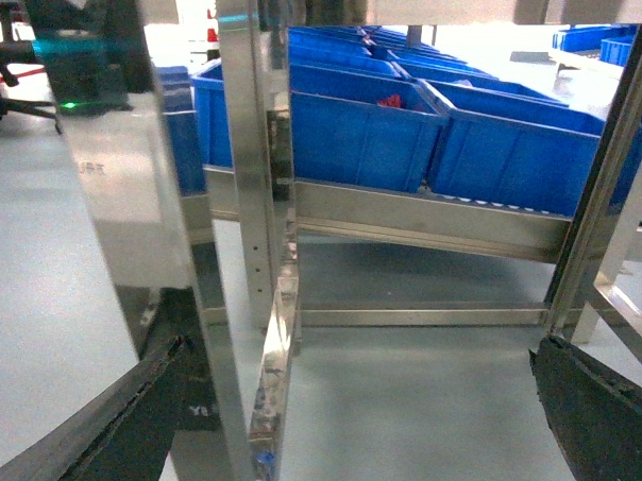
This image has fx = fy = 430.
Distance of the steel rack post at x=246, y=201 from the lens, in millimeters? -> 748
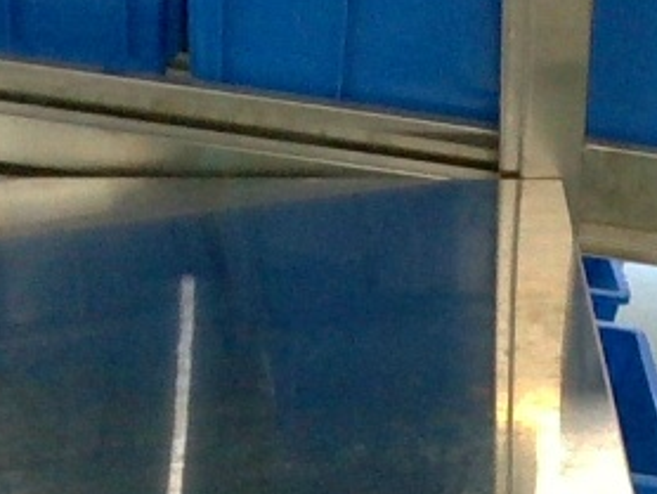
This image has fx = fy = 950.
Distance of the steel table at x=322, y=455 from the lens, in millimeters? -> 452
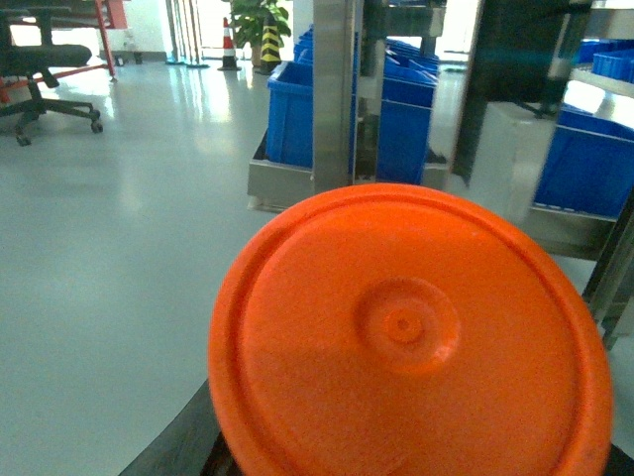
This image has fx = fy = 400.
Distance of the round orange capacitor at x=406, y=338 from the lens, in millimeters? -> 67
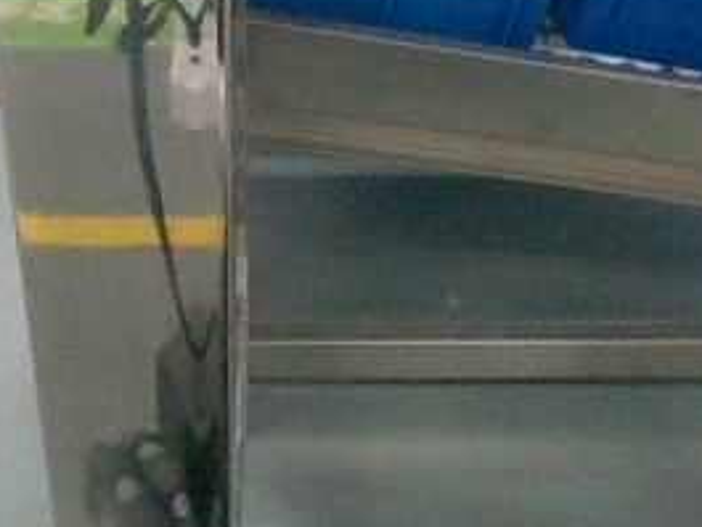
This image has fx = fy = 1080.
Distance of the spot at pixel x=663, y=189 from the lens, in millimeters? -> 923
